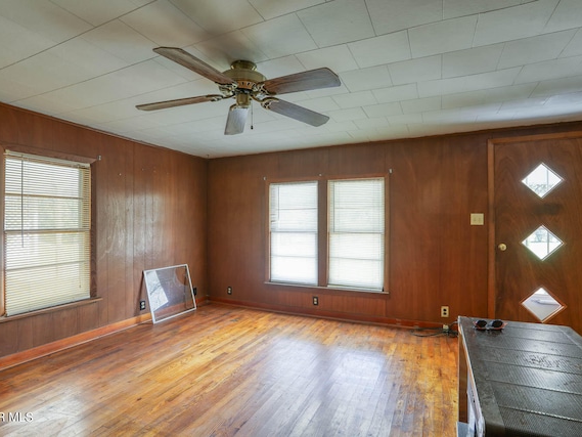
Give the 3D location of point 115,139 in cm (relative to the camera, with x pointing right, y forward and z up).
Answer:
(-218, 395, 98)

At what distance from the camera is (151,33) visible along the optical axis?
177cm

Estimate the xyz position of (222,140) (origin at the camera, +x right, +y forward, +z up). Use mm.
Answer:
(-902, 4152, 1035)

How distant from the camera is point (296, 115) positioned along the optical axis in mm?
2331

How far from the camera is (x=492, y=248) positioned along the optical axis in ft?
11.5

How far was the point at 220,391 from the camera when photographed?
8.29 ft

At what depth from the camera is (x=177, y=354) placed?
3260 mm

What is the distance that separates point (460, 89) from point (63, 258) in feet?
14.0

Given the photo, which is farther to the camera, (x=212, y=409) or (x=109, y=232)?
(x=109, y=232)

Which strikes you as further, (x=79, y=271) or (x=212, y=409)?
(x=79, y=271)

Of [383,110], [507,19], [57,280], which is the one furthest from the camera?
[57,280]

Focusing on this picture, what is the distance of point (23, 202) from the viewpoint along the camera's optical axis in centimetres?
315

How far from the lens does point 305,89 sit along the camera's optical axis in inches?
72.5

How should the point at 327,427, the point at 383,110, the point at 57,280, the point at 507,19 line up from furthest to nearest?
the point at 57,280 > the point at 383,110 > the point at 327,427 > the point at 507,19

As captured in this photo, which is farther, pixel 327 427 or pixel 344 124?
pixel 344 124

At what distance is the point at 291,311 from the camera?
4.63 meters

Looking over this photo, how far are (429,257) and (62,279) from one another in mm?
4244

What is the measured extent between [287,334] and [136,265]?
2.22m

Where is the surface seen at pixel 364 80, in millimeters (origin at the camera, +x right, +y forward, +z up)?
(562, 2309, 1046)

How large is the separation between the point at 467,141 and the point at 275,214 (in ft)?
9.17

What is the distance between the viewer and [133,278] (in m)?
4.19

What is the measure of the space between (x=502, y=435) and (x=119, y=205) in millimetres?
4243

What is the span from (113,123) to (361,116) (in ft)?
8.85
